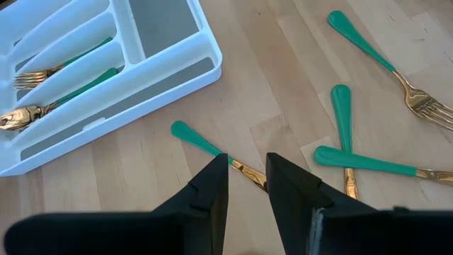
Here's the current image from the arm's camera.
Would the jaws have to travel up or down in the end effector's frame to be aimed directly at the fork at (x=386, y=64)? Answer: up
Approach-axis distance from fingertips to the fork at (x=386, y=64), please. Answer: ~0.191 m
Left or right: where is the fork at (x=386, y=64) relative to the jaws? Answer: right
